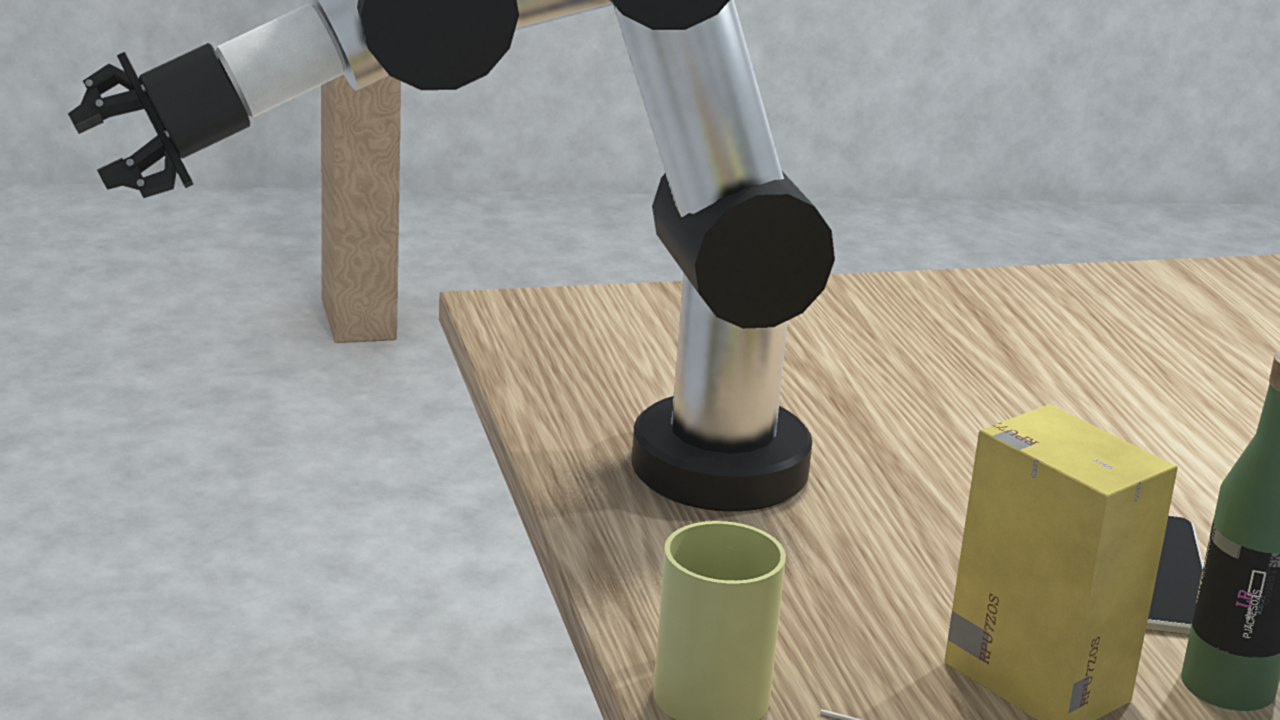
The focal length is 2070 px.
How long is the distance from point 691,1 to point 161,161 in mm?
2714

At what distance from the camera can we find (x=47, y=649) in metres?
2.49

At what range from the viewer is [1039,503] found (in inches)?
48.79

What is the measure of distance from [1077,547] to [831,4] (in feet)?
9.15

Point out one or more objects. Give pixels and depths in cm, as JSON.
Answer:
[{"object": "mug", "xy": [718, 622], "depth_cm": 122.1}]

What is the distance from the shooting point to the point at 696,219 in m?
1.42

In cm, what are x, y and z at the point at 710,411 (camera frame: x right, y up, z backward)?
(5.1, -3.7, -149.2)

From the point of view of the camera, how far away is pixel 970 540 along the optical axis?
4.236ft

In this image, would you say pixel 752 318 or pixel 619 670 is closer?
pixel 619 670

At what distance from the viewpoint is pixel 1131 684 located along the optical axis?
4.266 ft

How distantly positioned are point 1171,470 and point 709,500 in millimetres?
371

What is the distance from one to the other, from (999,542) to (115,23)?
2836 mm

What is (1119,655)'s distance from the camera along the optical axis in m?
1.28

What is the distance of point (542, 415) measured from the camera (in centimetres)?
161.7

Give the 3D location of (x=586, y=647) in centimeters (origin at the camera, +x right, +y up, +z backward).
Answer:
(-3.5, -18.6, -133.9)

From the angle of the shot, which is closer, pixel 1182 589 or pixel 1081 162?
pixel 1182 589

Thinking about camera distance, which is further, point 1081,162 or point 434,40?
point 1081,162

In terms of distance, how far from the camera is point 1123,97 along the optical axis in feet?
13.30
